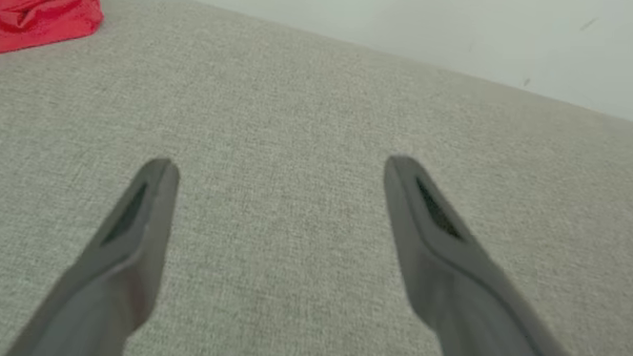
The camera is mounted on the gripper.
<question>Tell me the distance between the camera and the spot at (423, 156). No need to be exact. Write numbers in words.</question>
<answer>Two hundred seventy-one millimetres</answer>
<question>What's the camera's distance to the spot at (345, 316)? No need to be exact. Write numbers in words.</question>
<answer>One hundred eighty-nine millimetres</answer>
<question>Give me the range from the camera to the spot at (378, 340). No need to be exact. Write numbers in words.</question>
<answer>One hundred eighty-six millimetres</answer>
